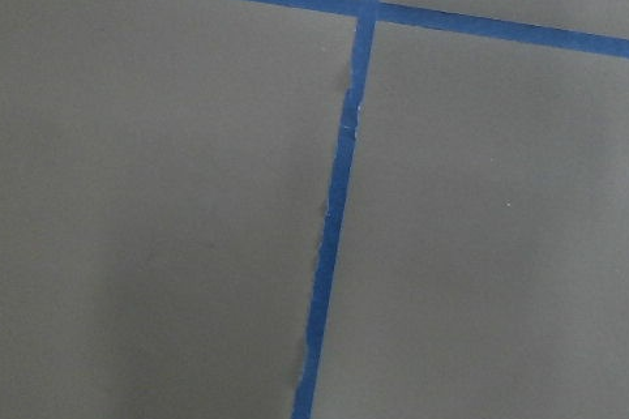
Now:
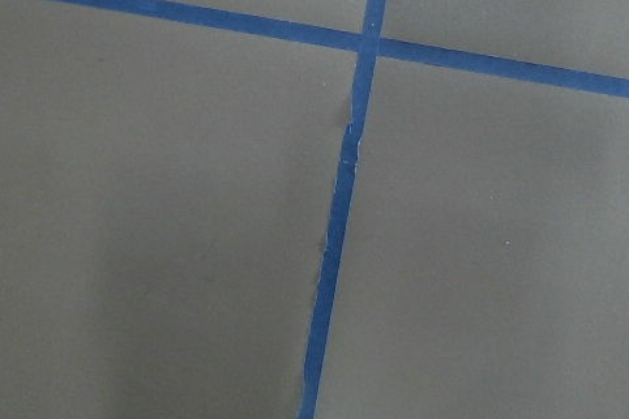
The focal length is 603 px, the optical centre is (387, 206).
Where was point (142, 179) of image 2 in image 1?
[145, 147]
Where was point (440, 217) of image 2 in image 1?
[441, 180]
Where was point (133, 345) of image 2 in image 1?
[139, 311]
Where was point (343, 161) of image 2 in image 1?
[344, 125]
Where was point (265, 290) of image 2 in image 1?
[269, 255]
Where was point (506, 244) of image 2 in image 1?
[508, 206]
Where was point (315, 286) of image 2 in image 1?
[318, 250]
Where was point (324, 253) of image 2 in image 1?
[326, 218]
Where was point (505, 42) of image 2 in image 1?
[504, 4]
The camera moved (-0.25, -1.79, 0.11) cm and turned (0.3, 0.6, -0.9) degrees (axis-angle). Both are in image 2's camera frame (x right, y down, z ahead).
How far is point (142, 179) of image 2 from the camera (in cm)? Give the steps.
Match in image 1: (145, 147)
Lens distortion: small
With the camera's turn undone = (145, 147) rotated by (-0.3, -0.6, 0.9) degrees = (139, 146)
Disparity in y = 146 - 179 = -33 px
Pixels from centre = 146 - 206 = -60 px
Depth = (focal length * move down - pixels from centre * move ahead) / disparity = (603 * (-1.79) - (-60) * 0.11) / (-33) = (-1079.37 - (-6.6)) / (-33) = -1072.77 / (-33) = 32.5 cm
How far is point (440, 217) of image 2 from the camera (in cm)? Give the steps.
Match in image 1: (441, 180)
Lens distortion: small
With the camera's turn undone = (441, 180) rotated by (-0.3, -0.6, 0.9) degrees = (435, 184)
Disparity in y = 184 - 217 = -33 px
Pixels from centre = 184 - 206 = -22 px
Depth = (focal length * move down - pixels from centre * move ahead) / disparity = (603 * (-1.79) - (-22) * 0.11) / (-33) = (-1079.37 - (-2.42)) / (-33) = -1076.95 / (-33) = 32.6 cm
